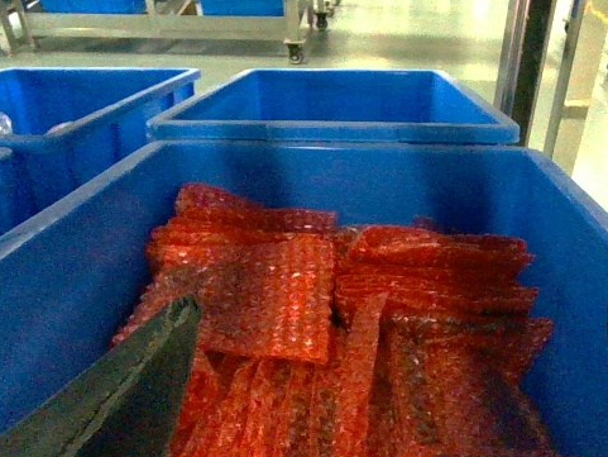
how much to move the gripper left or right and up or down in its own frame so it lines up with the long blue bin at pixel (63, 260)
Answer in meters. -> Move 0.186 m left and 0.111 m down.
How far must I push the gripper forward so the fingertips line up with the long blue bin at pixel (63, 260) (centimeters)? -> About 16.4 cm along the axis.
